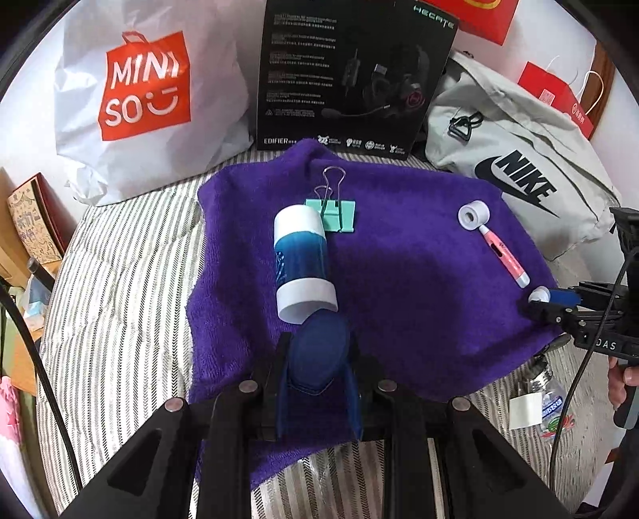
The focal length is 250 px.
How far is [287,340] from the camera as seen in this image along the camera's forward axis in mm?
103

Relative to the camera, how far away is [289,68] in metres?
0.183

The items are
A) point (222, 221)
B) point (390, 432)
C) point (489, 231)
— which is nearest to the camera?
point (390, 432)

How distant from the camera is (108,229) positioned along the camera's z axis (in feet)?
0.593

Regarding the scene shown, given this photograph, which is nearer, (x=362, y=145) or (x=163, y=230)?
(x=163, y=230)

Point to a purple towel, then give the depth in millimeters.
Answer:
(399,260), 198 millimeters

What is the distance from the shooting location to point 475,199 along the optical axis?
0.828 feet

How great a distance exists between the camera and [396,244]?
20.7 cm

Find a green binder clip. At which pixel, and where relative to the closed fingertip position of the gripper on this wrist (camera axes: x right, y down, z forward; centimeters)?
(333,210), offset (1.4, -8.9, 6.3)

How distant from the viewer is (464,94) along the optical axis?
0.661 feet

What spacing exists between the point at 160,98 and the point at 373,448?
0.942ft

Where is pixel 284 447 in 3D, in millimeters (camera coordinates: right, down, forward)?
(-18, 95, 112)

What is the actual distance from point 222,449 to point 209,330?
0.074 meters

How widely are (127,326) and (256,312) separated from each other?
10.5 centimetres

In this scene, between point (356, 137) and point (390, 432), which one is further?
point (356, 137)

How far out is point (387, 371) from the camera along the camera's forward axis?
0.147m

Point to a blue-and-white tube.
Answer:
[302, 260]

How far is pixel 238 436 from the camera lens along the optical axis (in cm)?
5.5

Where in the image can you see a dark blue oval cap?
(320, 355)

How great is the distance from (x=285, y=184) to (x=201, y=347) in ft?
0.487

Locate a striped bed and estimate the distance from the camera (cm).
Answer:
(119,279), 15.8 cm

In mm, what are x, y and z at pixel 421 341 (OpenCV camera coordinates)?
(76, 47, 161)
